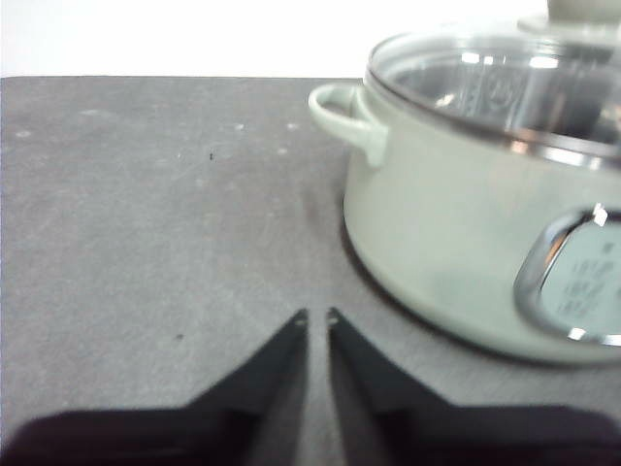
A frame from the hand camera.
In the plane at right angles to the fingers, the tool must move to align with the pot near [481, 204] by 8 centimetres right and 1 centimetre up.
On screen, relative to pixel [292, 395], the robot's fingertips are higher.
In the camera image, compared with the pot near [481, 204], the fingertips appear lower.
